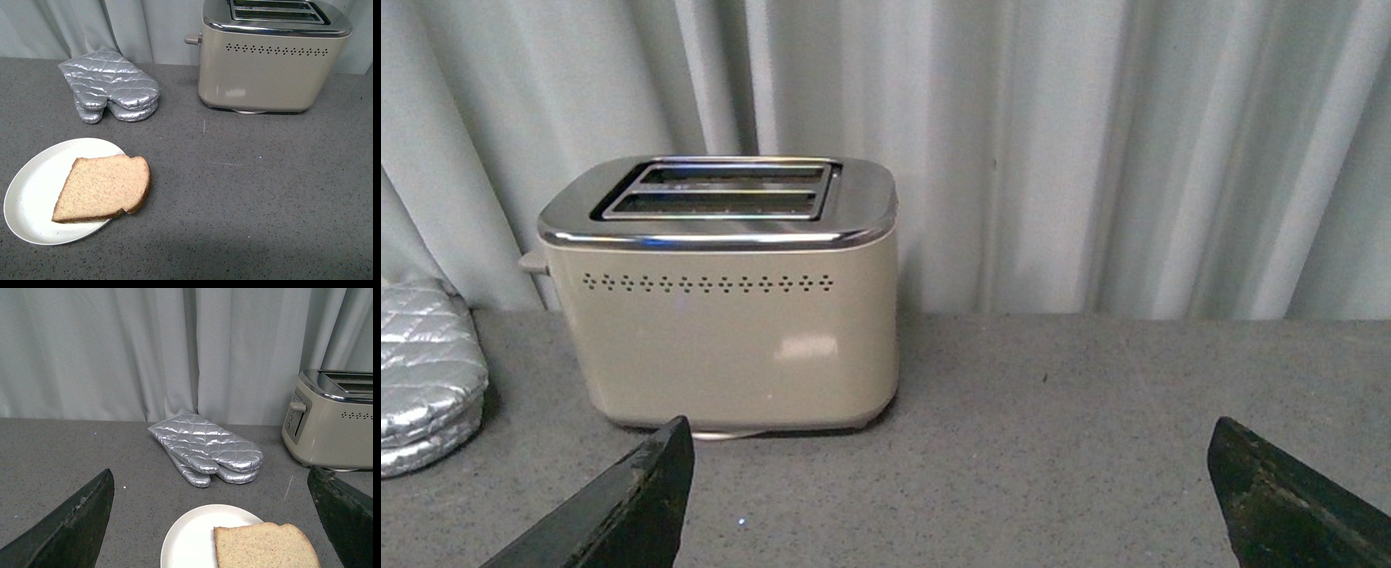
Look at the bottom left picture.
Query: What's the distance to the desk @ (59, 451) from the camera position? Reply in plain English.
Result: The desk @ (59, 451) appears at a camera distance of 56.0 cm.
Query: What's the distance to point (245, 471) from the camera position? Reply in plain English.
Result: Point (245, 471) appears at a camera distance of 47.5 cm.
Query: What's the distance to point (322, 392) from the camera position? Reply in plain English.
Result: Point (322, 392) appears at a camera distance of 44.9 cm.
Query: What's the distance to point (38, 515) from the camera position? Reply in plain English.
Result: Point (38, 515) appears at a camera distance of 41.0 cm.
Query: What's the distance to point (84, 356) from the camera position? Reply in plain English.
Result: Point (84, 356) appears at a camera distance of 59.3 cm.
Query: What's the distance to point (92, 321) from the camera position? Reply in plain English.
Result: Point (92, 321) appears at a camera distance of 54.6 cm.
